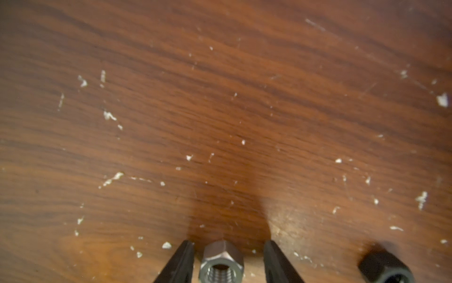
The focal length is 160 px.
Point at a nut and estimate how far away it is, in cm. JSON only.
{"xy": [222, 268], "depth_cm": 9.3}
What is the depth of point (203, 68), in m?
0.08
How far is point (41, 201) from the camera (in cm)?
8.8
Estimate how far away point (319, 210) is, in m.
0.09
